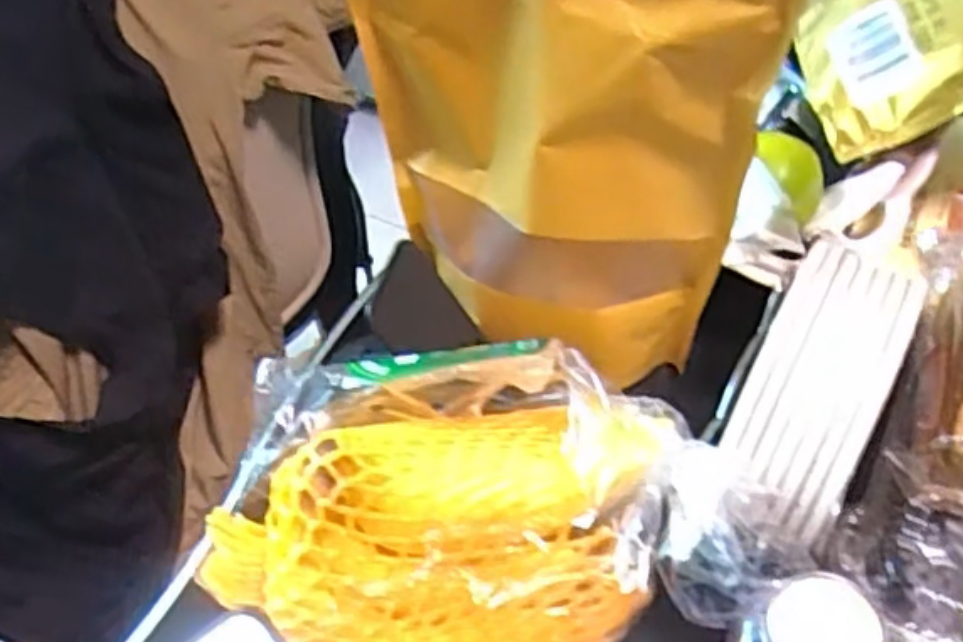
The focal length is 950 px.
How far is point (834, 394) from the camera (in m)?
0.423
